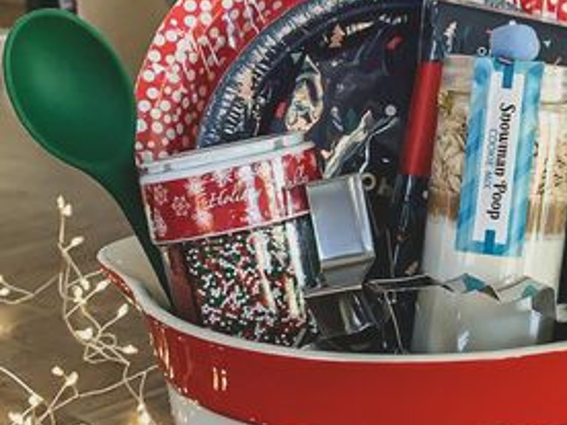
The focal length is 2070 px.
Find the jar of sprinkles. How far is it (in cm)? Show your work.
Pixel: (239, 235)
Endpoints: (218, 146), (261, 341)
Size in the image = sqrt((261 - 218)**2 + (341 - 146)**2) = 200 px
Physical size ~ 7.8 cm
Depth = focal length * physical size / size in the image = 2070 * 7.8 / 200 = 80.7 cm
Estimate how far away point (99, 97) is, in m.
0.87
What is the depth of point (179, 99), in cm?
87.7
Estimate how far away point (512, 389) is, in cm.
76.4
